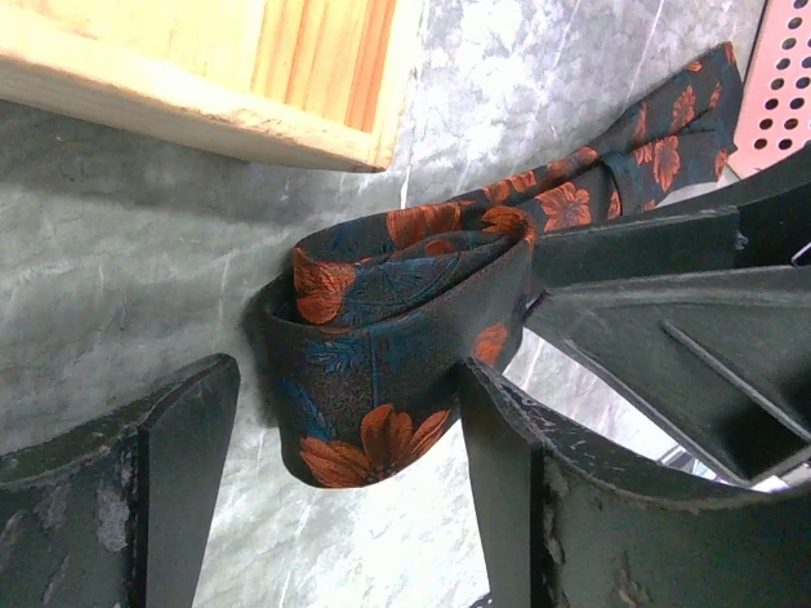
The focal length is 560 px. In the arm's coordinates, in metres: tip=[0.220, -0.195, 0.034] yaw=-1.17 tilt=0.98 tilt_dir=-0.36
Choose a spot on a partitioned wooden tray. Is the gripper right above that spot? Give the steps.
Partitioned wooden tray: at (249, 72)
Spot straight below the gripper: (344, 366)
Offset right in the image ≈ -0.014 m
Offset up in the image ≈ 0.074 m
Image right, in the arm's axes = (cos(yaw), sin(yaw)) = (cos(-1.17), sin(-1.17)) = (0.390, -0.921)
Image up, in the arm's axes = (-sin(yaw), cos(yaw)) = (0.921, 0.390)
Move = offset right * image right + offset up * image up = -0.014 * (0.390, -0.921) + 0.074 * (0.921, 0.390) = (0.063, 0.042) m
Goal = tip + move = (0.220, -0.195) + (0.063, 0.042) = (0.283, -0.153) m
Distance to move = sqrt(0.063^2 + 0.042^2) = 0.076 m
Lined up (within 0.02 m)? 0.076 >= 0.02, so no
